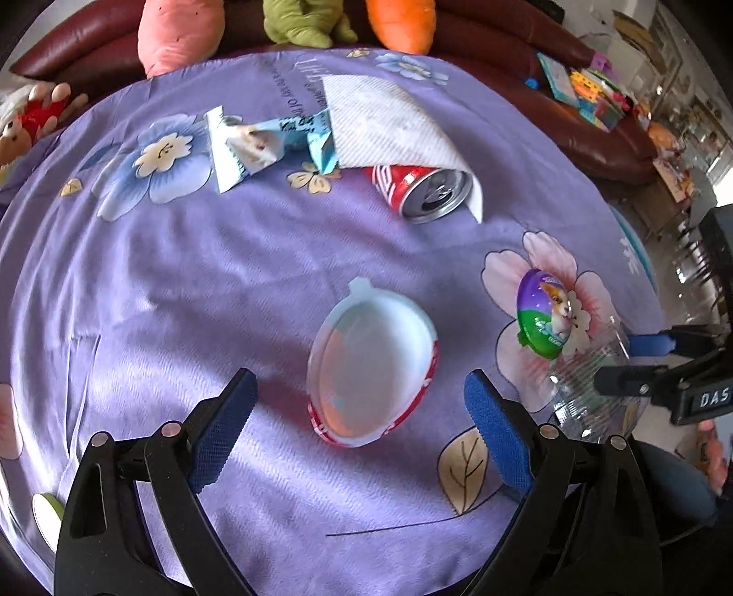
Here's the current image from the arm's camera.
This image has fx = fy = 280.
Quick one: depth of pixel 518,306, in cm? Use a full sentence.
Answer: Pixel 518,306 appears at a camera distance of 16.5 cm.
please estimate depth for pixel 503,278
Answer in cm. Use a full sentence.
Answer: Pixel 503,278 is at a depth of 17.7 cm.
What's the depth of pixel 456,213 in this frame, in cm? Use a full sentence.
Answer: Seen from the camera, pixel 456,213 lies at a depth of 19.7 cm.
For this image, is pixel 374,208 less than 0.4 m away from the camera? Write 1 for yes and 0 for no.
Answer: 1
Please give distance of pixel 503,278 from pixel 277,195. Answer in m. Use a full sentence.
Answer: distance from pixel 503,278 to pixel 277,195 is roughly 0.168 m
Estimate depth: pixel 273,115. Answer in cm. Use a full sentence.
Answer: The distance from the camera to pixel 273,115 is 23.1 cm.
